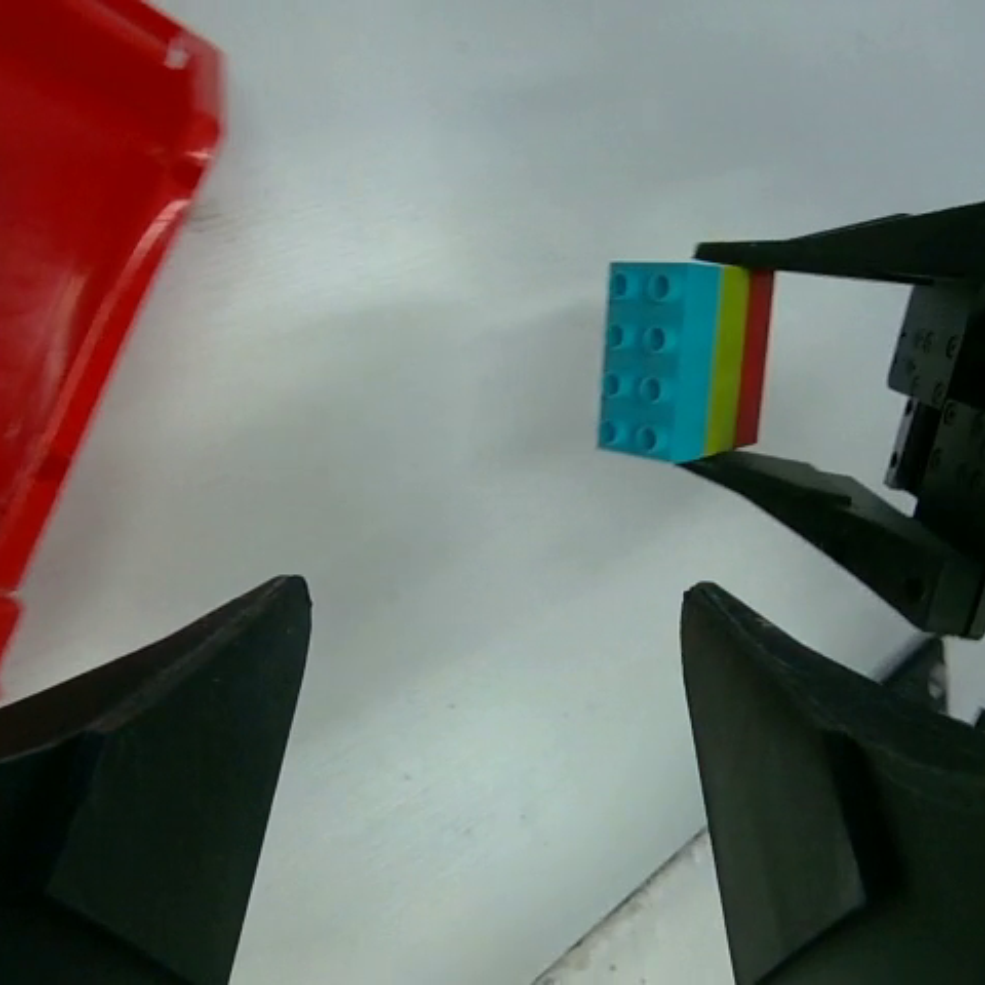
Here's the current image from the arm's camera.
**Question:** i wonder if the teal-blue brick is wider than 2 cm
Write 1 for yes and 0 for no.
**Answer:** 1

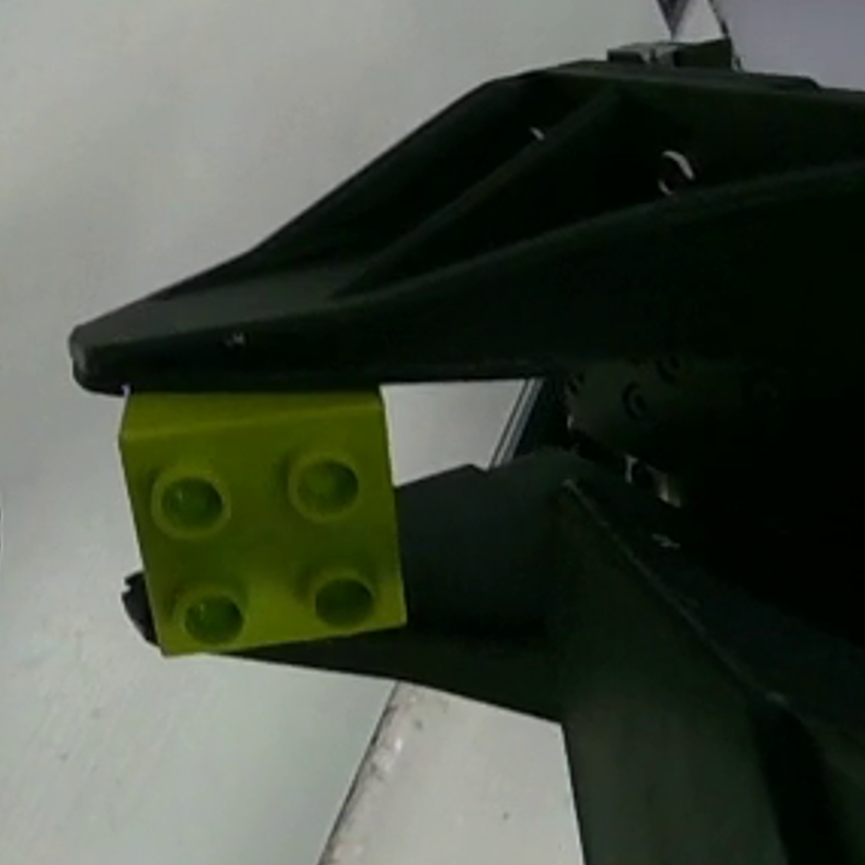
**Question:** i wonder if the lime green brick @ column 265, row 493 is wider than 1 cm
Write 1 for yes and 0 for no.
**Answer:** 1

